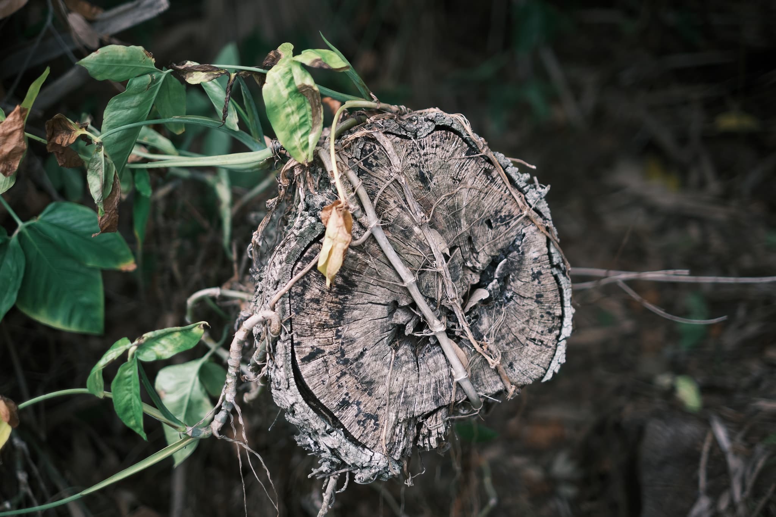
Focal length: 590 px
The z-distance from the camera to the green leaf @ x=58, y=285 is 36 centimeters.
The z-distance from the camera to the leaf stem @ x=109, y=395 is 31 centimeters.
